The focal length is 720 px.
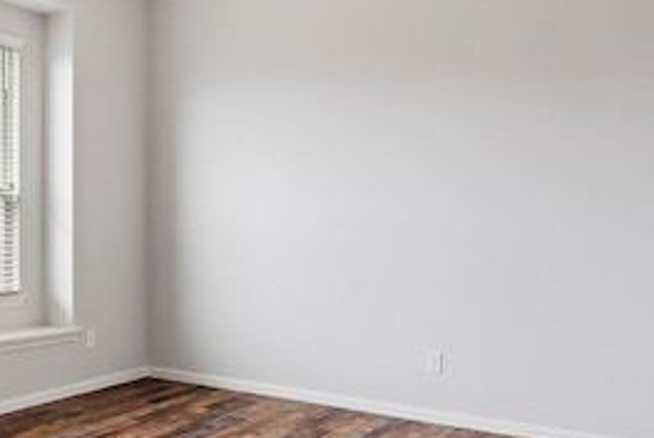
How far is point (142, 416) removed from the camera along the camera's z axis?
14.0 ft

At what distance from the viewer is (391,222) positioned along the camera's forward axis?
445 centimetres

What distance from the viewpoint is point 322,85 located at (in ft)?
15.4

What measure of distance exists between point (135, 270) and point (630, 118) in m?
3.42

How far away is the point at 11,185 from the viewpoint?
4677 millimetres

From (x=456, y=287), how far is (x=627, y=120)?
4.10ft

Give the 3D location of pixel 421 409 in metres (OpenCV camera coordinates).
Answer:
(0.53, 1.13, 4.36)

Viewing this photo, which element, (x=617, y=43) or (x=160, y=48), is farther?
(x=160, y=48)

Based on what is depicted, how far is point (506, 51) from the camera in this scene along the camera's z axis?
4126mm

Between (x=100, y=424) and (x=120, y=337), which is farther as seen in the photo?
(x=120, y=337)

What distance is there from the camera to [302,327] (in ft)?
15.6

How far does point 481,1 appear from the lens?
13.8 feet

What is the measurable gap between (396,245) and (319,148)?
82 cm

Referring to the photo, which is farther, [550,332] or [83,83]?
[83,83]

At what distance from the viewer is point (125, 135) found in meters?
5.22

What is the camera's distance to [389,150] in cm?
447

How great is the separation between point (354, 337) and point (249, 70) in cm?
195

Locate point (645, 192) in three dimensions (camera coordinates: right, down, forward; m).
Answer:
(1.55, -0.13, 3.80)

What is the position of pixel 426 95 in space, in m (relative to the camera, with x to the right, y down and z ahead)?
(0.56, -0.73, 4.36)

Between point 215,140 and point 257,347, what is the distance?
1494 mm

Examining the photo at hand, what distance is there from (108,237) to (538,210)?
291 centimetres
